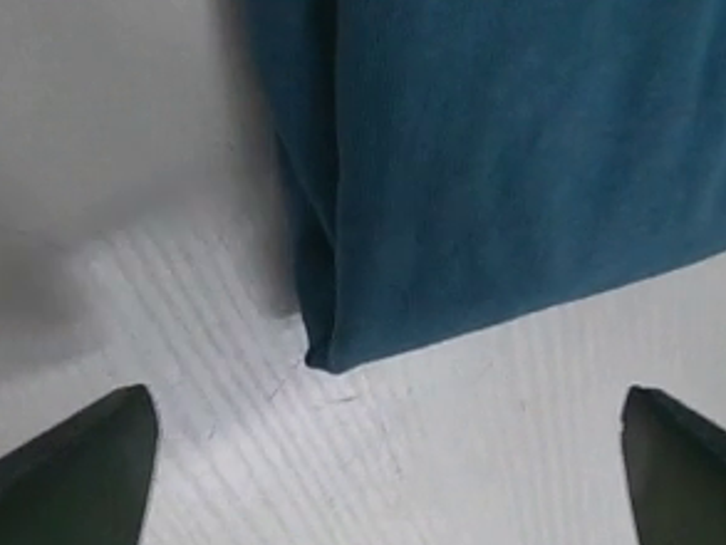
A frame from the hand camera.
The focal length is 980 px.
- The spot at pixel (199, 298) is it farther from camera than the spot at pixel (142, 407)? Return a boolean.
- true
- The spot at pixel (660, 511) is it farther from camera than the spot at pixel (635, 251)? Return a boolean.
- false
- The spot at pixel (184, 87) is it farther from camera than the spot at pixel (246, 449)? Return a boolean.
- false
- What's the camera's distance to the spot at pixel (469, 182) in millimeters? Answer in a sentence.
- It's 154 millimeters away.
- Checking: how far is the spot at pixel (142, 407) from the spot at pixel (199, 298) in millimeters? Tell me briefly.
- Looks like 29 millimeters.
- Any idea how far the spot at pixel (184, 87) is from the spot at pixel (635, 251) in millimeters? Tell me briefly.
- 86 millimeters
